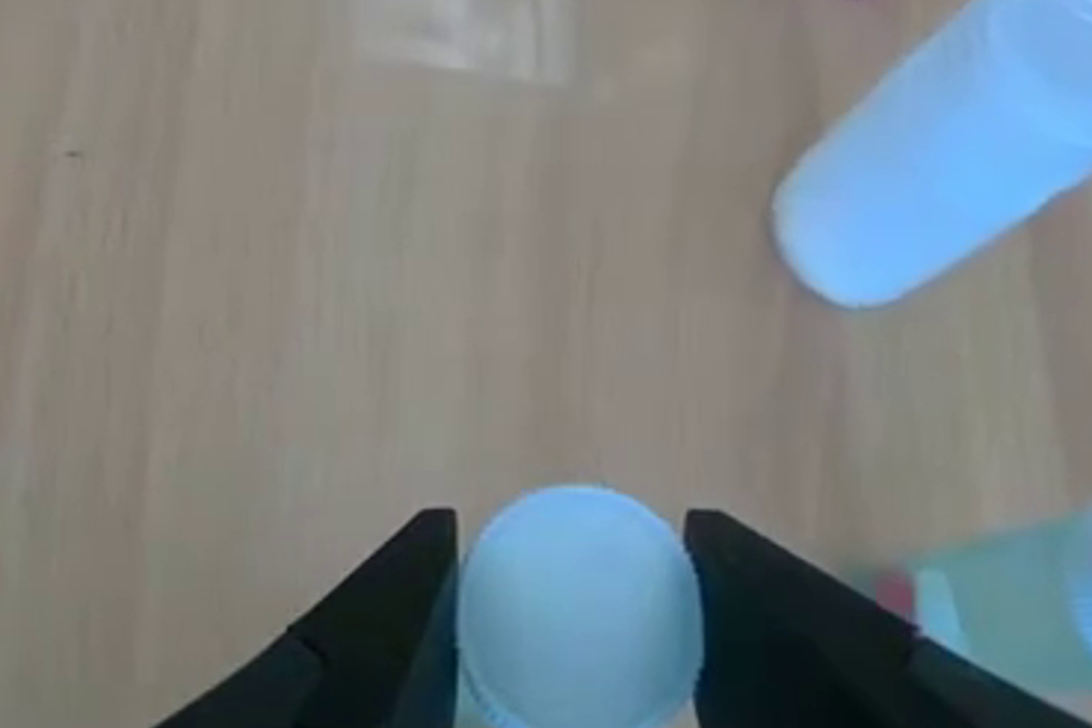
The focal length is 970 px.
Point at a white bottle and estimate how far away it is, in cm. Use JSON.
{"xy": [1028, 96], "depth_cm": 13.4}
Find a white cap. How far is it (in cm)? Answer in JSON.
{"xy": [581, 605], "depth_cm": 9.7}
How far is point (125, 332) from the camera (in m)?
0.16
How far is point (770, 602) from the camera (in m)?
0.08
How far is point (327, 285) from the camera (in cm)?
16.6
